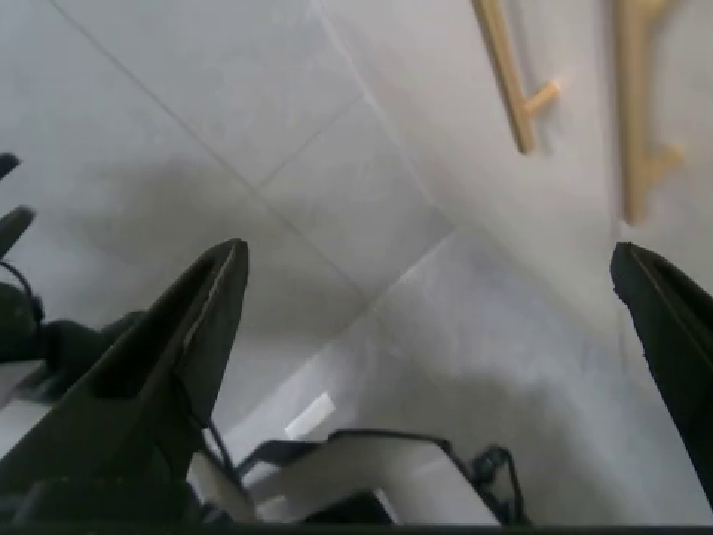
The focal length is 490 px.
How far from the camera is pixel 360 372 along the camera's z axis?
0.93 metres

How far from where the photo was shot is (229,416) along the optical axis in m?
0.99

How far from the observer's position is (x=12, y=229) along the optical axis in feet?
1.32

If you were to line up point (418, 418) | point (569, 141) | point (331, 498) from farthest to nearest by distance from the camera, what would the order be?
point (418, 418), point (331, 498), point (569, 141)

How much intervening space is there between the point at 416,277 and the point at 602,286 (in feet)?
1.73

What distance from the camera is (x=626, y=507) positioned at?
0.62 meters

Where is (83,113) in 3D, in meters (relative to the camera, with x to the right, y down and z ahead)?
(-0.288, -0.163, 0.538)

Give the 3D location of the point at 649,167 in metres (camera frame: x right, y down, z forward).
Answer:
(0.142, -0.049, 0.224)

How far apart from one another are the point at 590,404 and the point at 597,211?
19.00 inches

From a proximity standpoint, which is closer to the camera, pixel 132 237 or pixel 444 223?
pixel 132 237

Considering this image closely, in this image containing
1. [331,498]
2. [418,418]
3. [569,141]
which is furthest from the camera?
[418,418]

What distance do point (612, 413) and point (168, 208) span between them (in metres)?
0.68

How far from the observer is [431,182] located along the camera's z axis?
752 mm

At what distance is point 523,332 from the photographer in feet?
2.62

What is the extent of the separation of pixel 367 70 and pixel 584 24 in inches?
16.41

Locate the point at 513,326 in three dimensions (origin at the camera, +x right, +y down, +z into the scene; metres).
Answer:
(0.268, 0.101, 0.813)

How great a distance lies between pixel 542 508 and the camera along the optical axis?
2.195 feet

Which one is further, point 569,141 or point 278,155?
point 278,155

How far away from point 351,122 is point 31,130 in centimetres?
37.4

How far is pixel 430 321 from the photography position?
89.8 cm

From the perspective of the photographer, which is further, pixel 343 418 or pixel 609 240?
pixel 343 418

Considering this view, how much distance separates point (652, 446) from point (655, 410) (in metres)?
0.05

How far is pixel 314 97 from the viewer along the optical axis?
0.65 m
